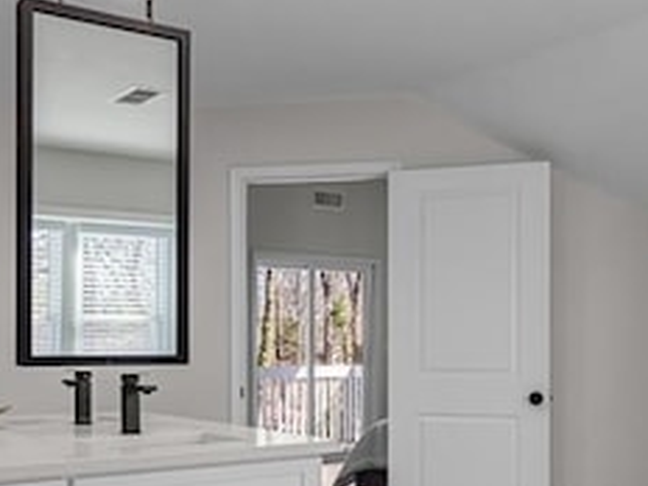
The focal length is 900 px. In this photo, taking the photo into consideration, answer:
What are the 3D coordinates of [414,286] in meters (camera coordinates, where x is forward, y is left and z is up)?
(4.57, -0.44, -0.23)

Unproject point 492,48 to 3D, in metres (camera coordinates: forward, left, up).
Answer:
(3.98, -0.69, 0.79)

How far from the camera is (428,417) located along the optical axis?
4.48 metres

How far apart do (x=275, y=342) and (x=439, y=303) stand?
4.08 metres

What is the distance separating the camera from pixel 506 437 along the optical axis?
4343mm

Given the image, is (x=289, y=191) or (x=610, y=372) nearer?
(x=610, y=372)

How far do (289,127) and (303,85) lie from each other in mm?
358

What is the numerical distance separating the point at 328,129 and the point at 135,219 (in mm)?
2133

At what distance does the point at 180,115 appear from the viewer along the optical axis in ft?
9.30

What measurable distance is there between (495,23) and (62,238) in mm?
1953

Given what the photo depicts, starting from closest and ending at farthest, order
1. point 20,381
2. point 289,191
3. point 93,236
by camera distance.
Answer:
point 93,236 → point 20,381 → point 289,191

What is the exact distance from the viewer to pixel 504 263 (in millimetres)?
4438

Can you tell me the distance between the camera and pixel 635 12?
3566 millimetres

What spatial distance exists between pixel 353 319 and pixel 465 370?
440 centimetres

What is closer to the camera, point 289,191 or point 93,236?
point 93,236

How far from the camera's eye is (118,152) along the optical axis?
2.74m

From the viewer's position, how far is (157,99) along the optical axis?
2.82m

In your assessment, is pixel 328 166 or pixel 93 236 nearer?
pixel 93 236

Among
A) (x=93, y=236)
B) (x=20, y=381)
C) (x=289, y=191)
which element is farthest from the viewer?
(x=289, y=191)

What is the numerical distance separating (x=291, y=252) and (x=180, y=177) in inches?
209

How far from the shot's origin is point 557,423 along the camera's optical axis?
14.6 ft

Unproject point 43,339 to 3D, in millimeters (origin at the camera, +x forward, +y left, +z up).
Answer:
(2608, 844, -289)

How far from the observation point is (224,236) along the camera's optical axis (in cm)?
475
